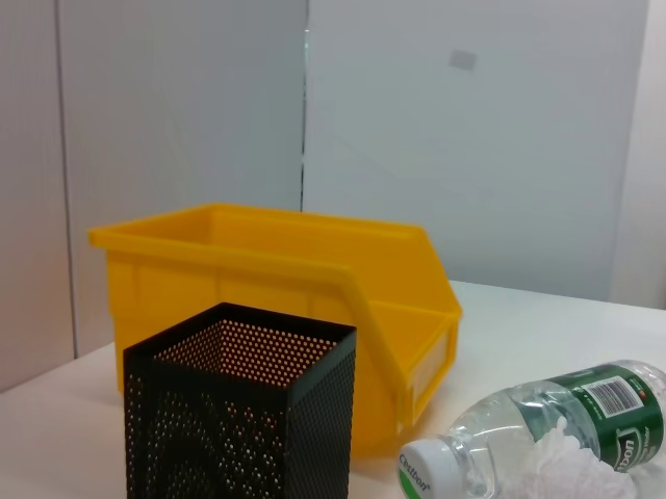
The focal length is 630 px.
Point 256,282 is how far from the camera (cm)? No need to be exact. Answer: Looks like 37 centimetres.
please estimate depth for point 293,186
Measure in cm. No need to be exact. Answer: Depth: 84 centimetres.
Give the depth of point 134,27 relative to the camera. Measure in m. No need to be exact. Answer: Somewhere near 0.52 metres.
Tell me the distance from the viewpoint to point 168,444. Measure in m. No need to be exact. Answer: 0.25 metres from the camera.
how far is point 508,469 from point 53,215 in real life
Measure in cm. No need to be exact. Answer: Approximately 36 centimetres.
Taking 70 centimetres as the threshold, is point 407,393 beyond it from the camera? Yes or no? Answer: No
